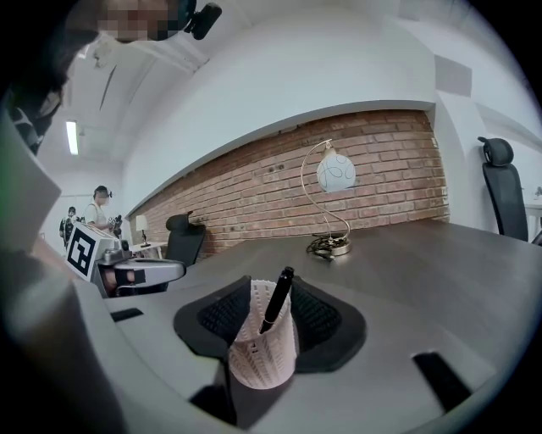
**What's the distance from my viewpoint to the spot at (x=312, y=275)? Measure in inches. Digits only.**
12.2

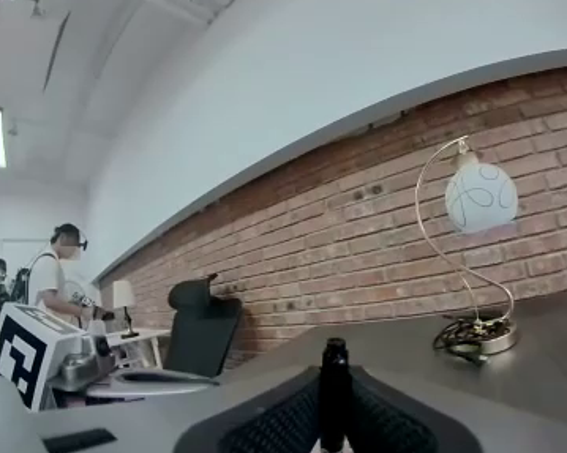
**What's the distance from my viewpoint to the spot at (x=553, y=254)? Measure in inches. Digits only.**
15.3

